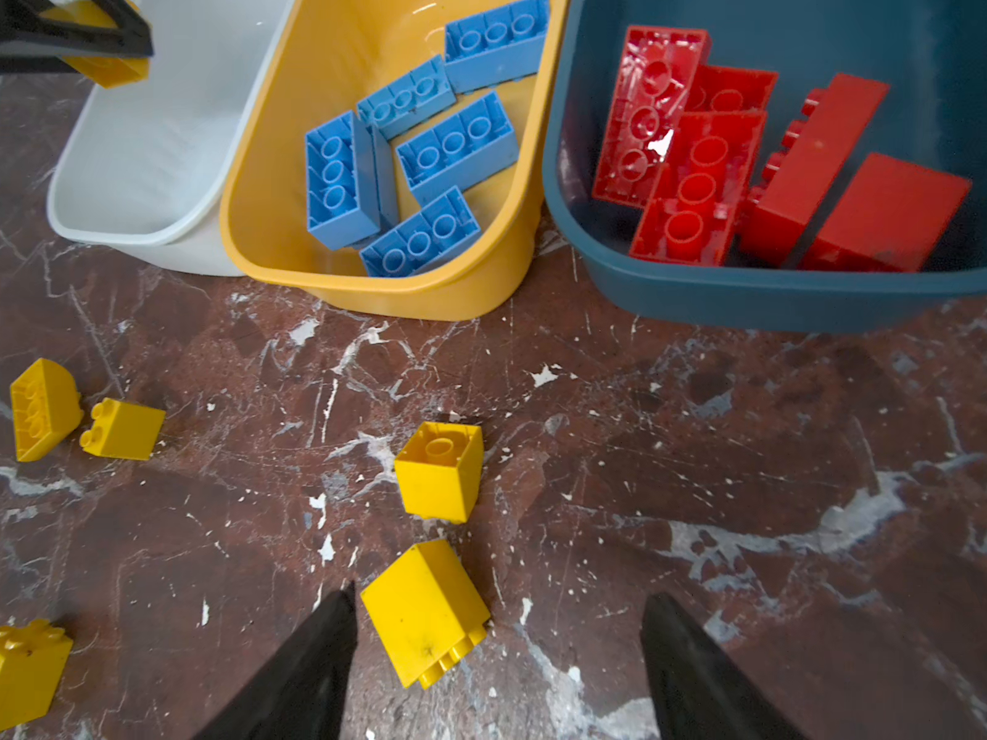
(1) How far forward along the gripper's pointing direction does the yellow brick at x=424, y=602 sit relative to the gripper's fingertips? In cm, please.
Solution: 4.9cm.
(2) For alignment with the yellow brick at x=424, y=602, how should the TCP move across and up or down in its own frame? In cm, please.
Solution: Left: 2.6cm / down: 6.5cm.
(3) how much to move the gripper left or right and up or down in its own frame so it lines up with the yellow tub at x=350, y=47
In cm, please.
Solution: Left: 8.9cm / up: 14.2cm.
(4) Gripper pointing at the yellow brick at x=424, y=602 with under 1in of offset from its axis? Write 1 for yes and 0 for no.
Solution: 0
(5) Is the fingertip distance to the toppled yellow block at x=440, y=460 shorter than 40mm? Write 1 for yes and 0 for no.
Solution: 0
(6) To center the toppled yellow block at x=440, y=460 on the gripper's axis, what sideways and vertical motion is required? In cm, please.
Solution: Left: 2.1cm / down: 3.1cm.
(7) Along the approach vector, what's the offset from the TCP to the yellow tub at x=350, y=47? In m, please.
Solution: 0.273m.
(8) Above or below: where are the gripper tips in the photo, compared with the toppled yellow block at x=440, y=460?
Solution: Below.
